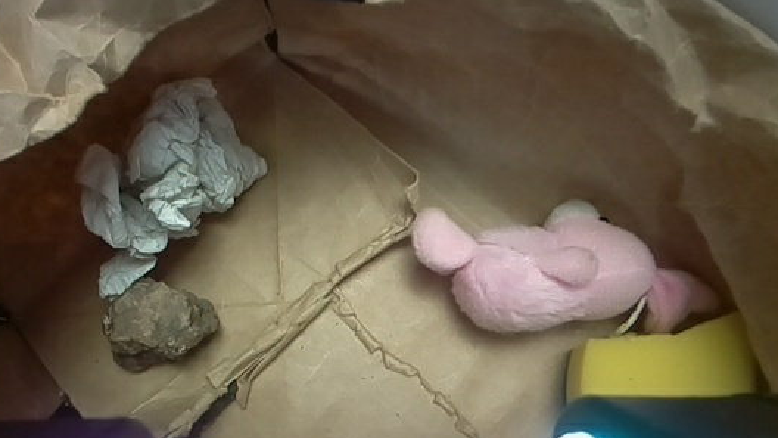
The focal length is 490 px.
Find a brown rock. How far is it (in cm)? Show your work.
Location: (159, 326)
Edges: (133, 285), (180, 358)
Span in the image = √((180 − 133)² + (358 − 285)²) = 87 px
Actual span ≈ 2.8 cm
Depth = focal length × actual span ÷ span in the image = 490 × 2.8 ÷ 87 = 15.8 cm
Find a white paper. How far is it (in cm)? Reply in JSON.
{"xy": [174, 168], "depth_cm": 15.5}
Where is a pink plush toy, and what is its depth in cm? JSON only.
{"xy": [550, 270], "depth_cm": 14.7}
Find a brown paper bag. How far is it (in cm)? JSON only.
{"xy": [506, 3], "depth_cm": 10.7}
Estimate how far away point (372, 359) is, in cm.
17.8
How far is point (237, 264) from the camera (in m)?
0.186
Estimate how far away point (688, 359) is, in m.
0.147
